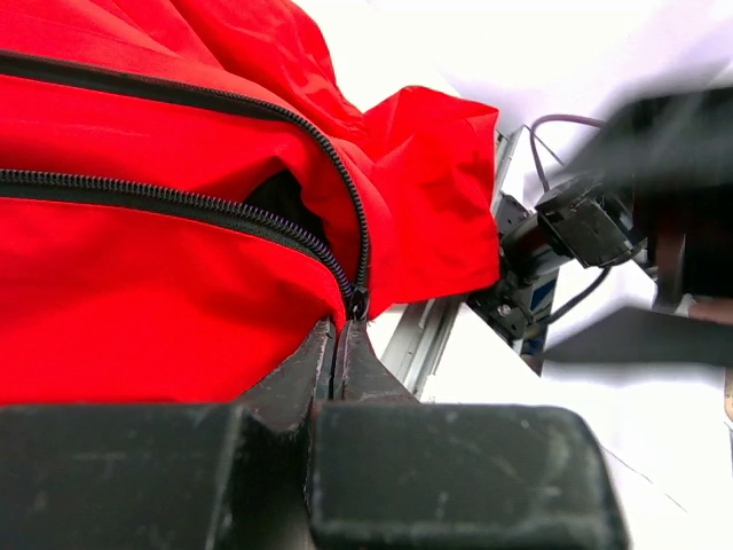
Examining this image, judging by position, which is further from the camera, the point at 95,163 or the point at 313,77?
the point at 313,77

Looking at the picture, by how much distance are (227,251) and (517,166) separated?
1.887 feet

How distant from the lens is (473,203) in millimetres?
416

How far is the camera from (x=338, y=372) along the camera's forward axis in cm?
9.9

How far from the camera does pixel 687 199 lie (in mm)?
174

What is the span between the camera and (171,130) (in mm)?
153

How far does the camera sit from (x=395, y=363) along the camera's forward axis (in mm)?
359

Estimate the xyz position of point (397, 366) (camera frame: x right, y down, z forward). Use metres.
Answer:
(0.032, 0.069, 0.360)

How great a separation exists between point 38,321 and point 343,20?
1.717 feet

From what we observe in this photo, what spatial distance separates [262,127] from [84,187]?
0.060 meters

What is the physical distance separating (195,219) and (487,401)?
334mm

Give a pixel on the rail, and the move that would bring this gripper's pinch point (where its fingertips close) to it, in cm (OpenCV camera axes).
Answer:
[418, 338], offset (5.7, 3.4, 23.7)

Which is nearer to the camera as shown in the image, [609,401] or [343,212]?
[343,212]

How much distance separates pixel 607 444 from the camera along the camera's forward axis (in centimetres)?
47.2

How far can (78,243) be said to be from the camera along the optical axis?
0.143 m

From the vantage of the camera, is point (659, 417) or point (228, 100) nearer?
point (228, 100)

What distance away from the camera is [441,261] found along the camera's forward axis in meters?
0.407

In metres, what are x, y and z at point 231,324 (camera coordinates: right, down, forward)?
(-0.043, 0.016, 0.154)
